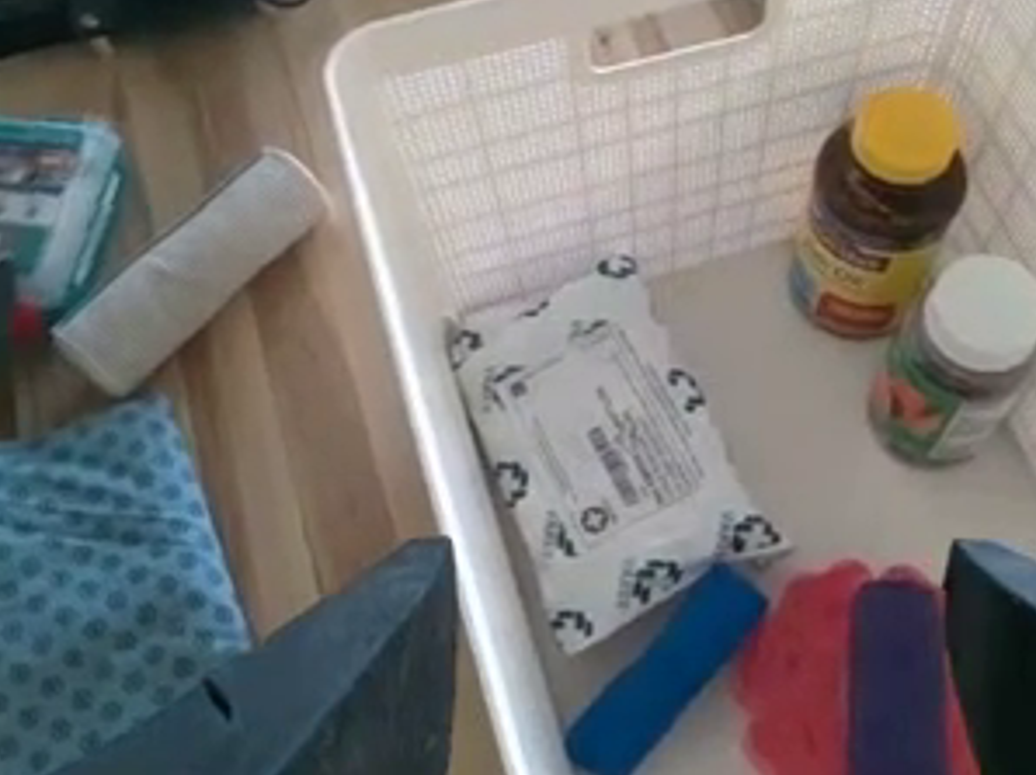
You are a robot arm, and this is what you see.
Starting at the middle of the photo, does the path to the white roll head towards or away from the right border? Away from
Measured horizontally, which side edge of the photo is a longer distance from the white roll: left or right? Right
